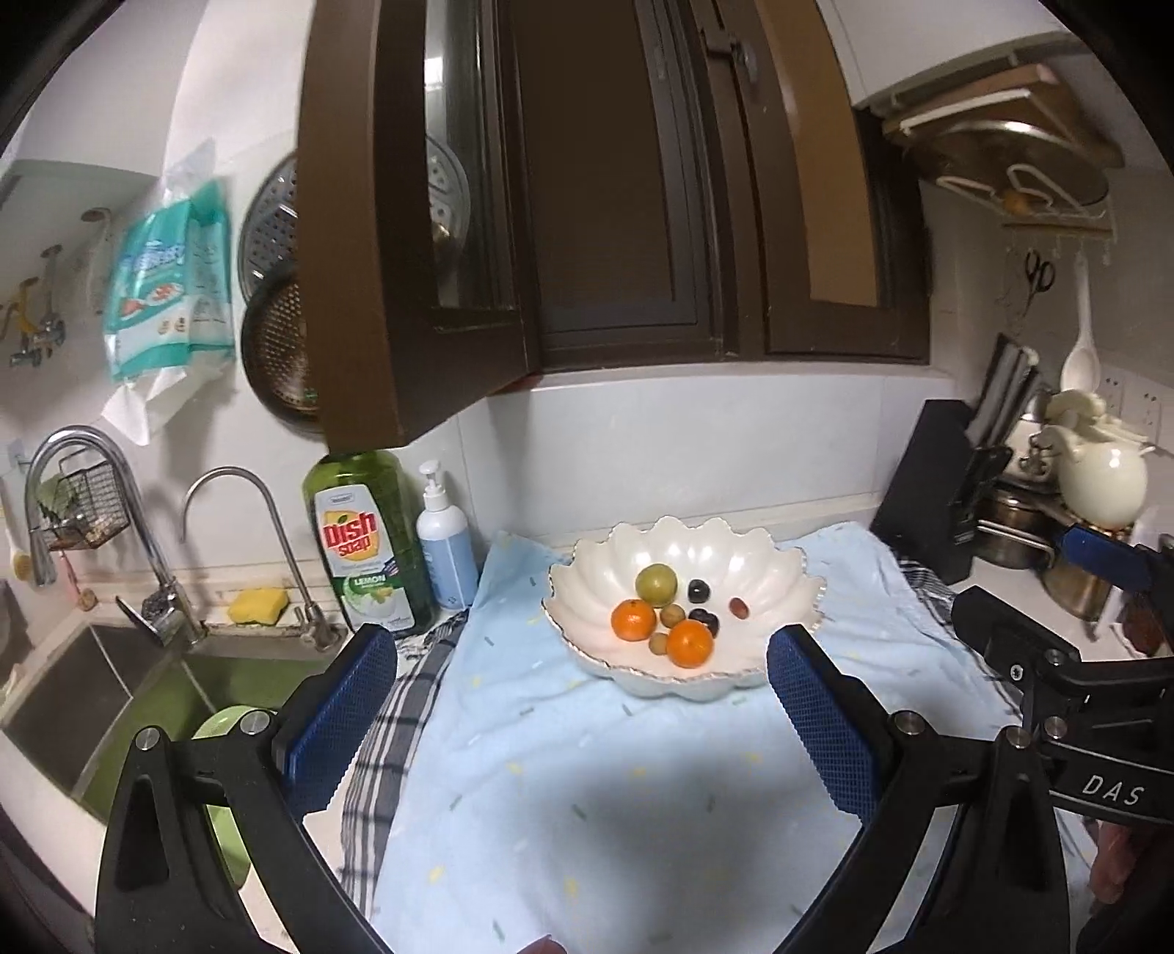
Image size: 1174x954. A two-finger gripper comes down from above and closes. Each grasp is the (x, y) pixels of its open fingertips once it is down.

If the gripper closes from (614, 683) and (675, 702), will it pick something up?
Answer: No

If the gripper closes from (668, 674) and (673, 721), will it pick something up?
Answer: Yes

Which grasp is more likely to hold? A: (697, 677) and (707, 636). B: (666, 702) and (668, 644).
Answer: A

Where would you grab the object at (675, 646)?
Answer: [[660, 660], [718, 649]]

